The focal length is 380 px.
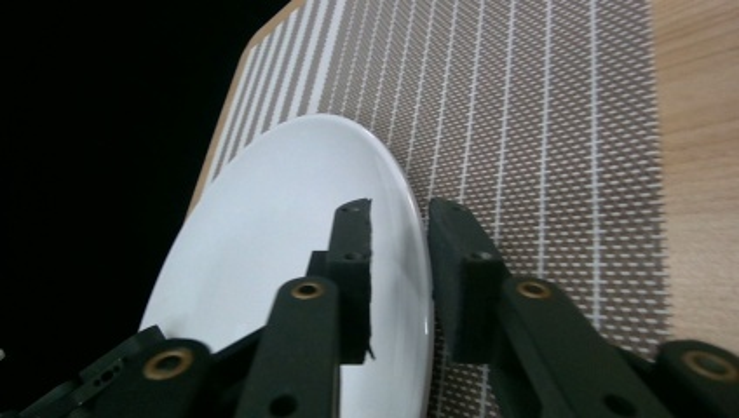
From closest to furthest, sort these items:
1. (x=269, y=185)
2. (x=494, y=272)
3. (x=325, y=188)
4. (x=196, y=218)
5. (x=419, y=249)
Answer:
(x=494, y=272), (x=419, y=249), (x=325, y=188), (x=269, y=185), (x=196, y=218)

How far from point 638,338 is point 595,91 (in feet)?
0.207

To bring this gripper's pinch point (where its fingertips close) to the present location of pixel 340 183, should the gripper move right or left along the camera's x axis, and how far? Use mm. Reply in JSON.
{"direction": "left", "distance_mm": 21}

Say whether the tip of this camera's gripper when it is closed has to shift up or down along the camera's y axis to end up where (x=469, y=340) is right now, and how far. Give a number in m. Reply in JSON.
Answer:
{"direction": "down", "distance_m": 0.018}

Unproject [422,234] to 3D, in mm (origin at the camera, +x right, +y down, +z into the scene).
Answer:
(13, 6, 92)

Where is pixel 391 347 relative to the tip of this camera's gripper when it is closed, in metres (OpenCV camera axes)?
(-0.003, 0.029, -0.016)

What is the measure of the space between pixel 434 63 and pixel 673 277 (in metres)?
0.112

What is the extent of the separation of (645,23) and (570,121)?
0.030 meters

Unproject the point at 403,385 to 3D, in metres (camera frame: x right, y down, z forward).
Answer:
(0.008, 0.042, 0.089)

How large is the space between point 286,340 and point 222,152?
0.285m

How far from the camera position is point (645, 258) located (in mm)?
80

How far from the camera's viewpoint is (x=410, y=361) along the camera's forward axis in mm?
86

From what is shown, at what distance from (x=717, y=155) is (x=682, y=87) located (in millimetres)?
19

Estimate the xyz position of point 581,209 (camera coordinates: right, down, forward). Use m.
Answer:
(0.052, 0.000, 0.093)

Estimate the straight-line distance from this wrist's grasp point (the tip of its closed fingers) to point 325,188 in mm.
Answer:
66

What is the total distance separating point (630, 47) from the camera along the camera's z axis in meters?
0.098

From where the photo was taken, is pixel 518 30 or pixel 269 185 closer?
pixel 518 30

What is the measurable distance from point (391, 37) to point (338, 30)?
5.9 cm

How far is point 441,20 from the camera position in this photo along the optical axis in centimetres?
15.9

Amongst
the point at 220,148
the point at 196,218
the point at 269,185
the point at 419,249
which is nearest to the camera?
the point at 419,249

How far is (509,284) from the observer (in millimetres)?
67

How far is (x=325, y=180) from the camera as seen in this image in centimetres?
17.0

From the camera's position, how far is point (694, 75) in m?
0.085

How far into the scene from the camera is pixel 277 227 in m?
0.194

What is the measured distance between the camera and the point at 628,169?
0.289 ft

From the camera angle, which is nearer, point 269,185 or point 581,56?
point 581,56

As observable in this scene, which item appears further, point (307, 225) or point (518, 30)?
point (307, 225)
